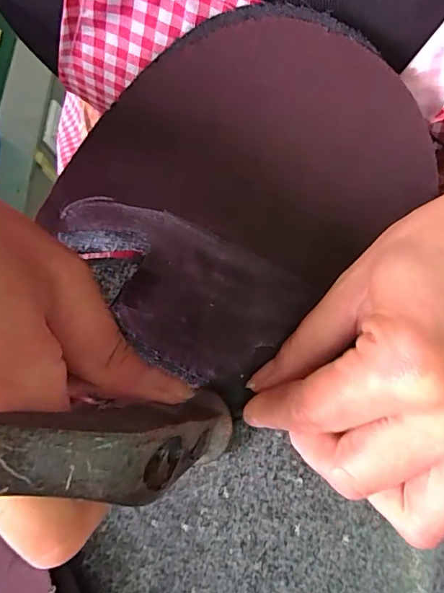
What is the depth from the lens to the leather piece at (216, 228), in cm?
19.0
